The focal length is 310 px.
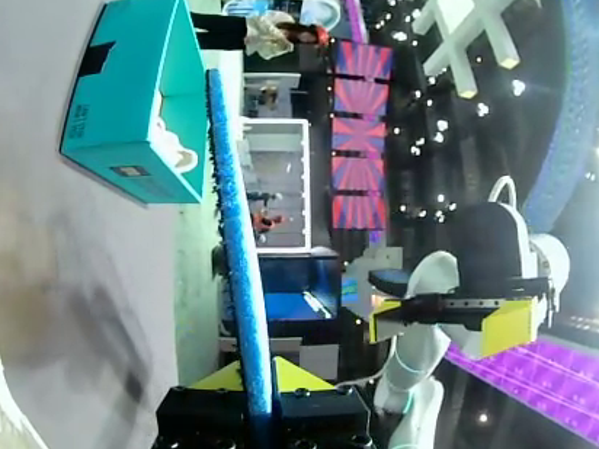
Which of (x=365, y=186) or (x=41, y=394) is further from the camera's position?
(x=365, y=186)

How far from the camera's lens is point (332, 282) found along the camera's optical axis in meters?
6.823

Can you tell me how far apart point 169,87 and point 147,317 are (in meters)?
0.567

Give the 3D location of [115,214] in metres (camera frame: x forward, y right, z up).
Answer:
(0.504, -0.342, 0.025)

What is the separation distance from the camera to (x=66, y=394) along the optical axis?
281mm

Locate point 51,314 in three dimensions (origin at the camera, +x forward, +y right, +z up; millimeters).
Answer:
(289, -318, -111)

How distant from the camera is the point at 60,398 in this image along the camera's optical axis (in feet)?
0.870

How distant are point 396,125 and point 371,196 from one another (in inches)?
72.77

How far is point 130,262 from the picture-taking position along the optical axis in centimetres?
56.6

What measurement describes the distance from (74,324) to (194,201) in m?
0.381

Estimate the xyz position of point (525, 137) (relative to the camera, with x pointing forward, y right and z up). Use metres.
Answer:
(3.681, 3.508, 1.411)

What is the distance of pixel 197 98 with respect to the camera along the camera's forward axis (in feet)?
2.337

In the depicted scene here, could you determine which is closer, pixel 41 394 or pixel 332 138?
pixel 41 394

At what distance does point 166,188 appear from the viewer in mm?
537

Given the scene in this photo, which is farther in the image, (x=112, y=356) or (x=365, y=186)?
(x=365, y=186)

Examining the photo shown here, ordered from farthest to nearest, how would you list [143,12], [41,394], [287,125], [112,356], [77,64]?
[287,125]
[112,356]
[143,12]
[77,64]
[41,394]

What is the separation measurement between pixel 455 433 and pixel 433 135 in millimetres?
6049

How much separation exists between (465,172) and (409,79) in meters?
2.778

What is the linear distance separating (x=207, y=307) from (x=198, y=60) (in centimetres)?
451.1

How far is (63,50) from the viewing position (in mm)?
276

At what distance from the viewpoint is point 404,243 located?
6.929 m

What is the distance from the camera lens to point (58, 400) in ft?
0.856

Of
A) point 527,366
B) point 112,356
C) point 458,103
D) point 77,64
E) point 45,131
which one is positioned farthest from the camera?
point 458,103
